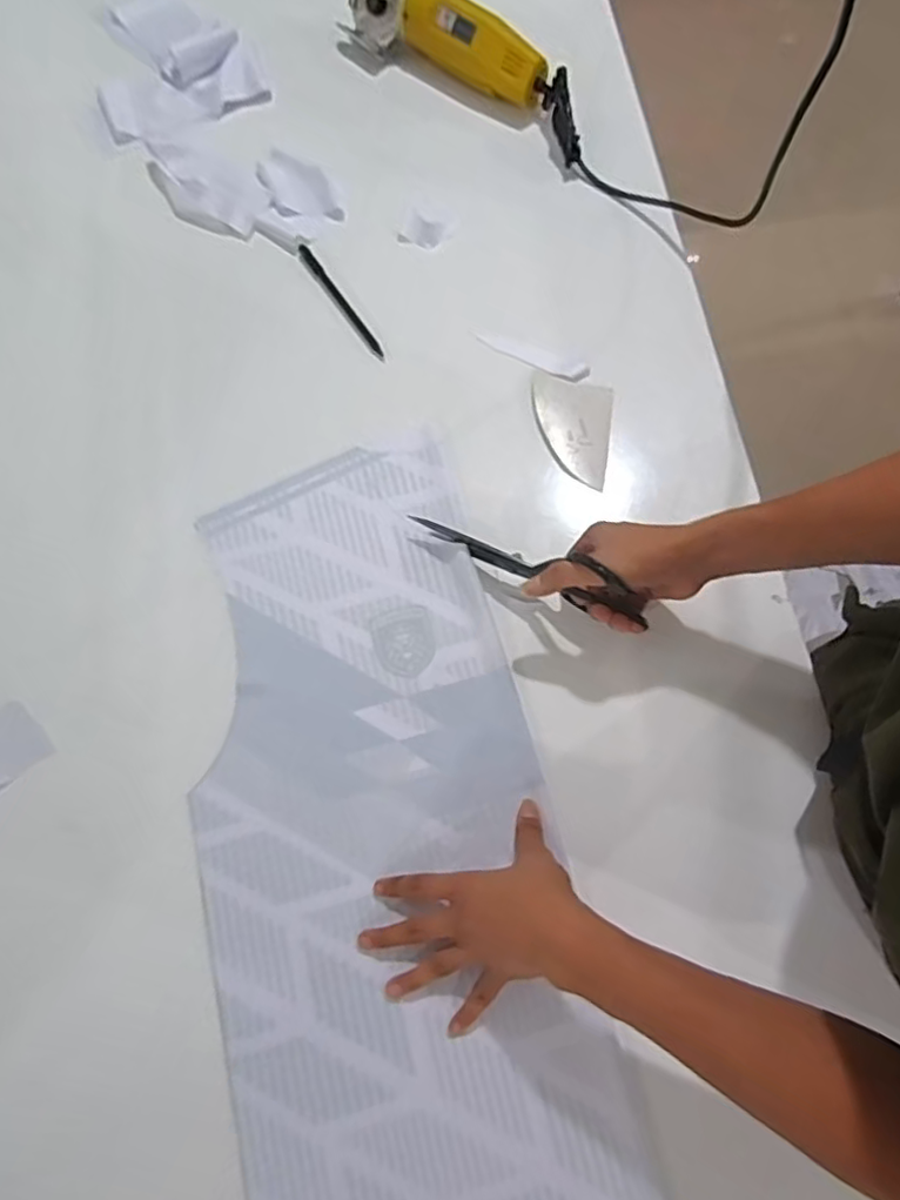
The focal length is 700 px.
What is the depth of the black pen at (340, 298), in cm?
69.9
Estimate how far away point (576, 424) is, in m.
0.66
